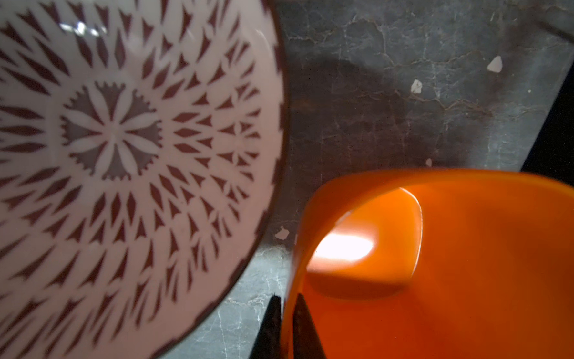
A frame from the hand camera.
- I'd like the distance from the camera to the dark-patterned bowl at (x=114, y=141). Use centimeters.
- Around 8.1 cm.
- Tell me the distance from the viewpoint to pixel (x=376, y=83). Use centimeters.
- Approximately 12.8 cm.
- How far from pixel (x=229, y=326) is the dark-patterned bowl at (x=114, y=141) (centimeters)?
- I'd say 13.1 cm.
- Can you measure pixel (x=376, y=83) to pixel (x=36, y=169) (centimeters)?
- That's roughly 15.6 cm.
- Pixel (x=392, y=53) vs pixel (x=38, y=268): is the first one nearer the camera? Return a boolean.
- False
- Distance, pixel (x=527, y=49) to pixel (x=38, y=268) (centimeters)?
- Best guess: 24.5 cm.
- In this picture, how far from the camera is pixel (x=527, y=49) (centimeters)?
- Pixel (x=527, y=49) sits about 12.9 cm away.
